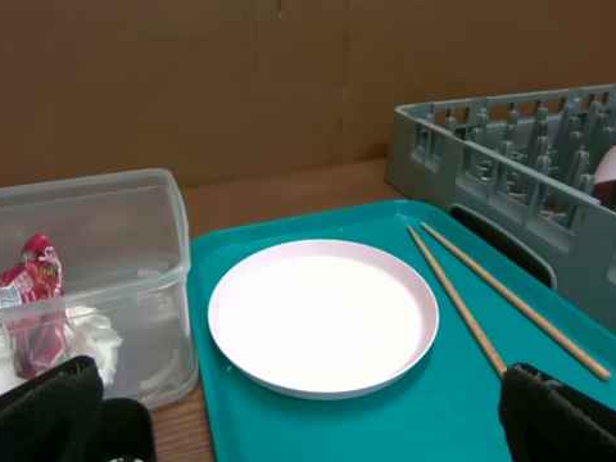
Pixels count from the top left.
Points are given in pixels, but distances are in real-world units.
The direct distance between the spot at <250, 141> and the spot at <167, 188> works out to 27.1 cm.
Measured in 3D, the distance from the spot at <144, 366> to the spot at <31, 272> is 14.3 cm.
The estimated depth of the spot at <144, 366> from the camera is 26.8 cm.
